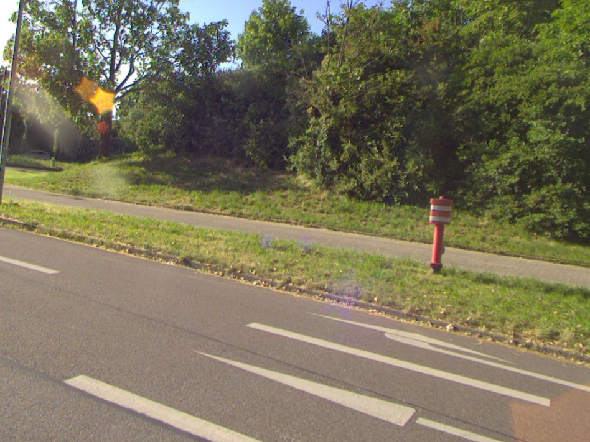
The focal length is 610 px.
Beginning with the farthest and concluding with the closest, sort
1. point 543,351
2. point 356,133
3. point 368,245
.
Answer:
point 356,133 > point 368,245 > point 543,351

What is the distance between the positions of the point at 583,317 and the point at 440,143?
1139 centimetres

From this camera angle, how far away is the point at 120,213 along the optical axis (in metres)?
16.3

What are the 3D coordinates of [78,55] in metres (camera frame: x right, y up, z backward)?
(-9.26, 6.84, -24.98)

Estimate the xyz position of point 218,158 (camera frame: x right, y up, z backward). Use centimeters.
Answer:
(-314, 244, -2477)

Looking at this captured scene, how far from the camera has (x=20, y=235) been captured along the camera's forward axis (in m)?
11.6

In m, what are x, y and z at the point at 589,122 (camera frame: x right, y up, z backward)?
(7.30, 2.45, -17.12)

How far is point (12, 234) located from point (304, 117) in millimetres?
13376

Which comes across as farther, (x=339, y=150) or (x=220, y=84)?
(x=220, y=84)

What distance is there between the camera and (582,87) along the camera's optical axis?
55.0 feet

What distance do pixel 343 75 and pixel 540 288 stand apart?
10.2 meters

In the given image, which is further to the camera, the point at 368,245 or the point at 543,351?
the point at 368,245

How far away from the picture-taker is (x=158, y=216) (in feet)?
54.4

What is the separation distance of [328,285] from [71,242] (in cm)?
524

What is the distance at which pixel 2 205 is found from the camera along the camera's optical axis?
553 inches

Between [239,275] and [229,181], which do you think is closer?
[239,275]

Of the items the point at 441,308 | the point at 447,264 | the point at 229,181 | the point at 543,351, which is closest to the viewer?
the point at 543,351

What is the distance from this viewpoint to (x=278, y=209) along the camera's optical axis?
61.5ft

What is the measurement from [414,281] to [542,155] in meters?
7.96

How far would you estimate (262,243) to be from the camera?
40.7 ft

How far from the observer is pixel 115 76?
2981 cm

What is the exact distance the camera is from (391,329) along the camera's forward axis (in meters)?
8.23

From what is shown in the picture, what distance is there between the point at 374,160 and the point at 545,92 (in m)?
4.99
